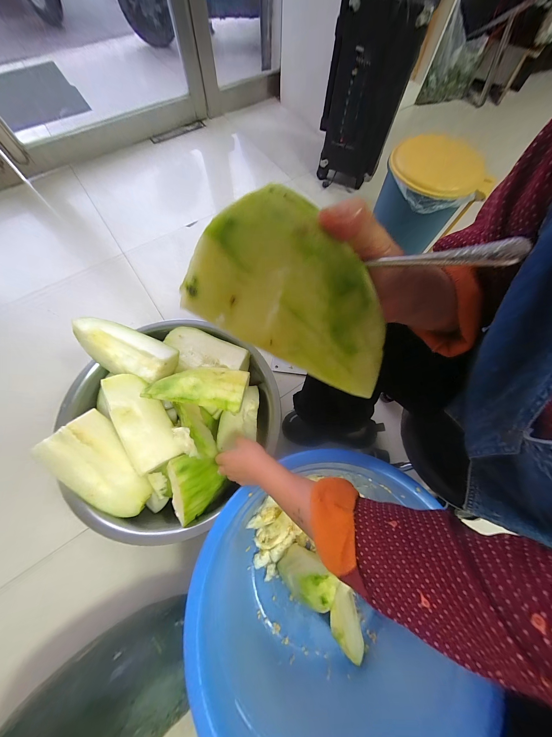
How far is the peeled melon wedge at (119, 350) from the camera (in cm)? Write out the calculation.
Edges: (73, 331), (177, 366)
True size: about 26.1 cm
Size in the image = sqrt((177 - 73)^2 + (366 - 331)^2) = 110 px
Focal length: about 240 px
Depth = focal length * true size / size in the image = 240 * 26.1 / 110 = 56.9 cm
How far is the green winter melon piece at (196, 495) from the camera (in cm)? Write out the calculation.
Edges: (184, 455), (184, 527)
True size: about 14.7 cm
Size in the image = 527 - 455 = 72 px
Depth = focal length * true size / size in the image = 240 * 14.7 / 72 = 49.0 cm
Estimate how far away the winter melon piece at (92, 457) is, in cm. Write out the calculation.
Edges: (68, 423), (134, 517)
True size: about 24.4 cm
Size in the image = sqrt((134 - 68)^2 + (517 - 423)^2) = 115 px
Depth = focal length * true size / size in the image = 240 * 24.4 / 115 = 50.9 cm
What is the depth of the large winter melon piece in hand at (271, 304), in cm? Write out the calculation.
Edges: (196, 244), (385, 340)
True size: about 13.1 cm
Size in the image = sqrt((385 - 196)^2 + (340 - 244)^2) = 212 px
Depth = focal length * true size / size in the image = 240 * 13.1 / 212 = 14.8 cm
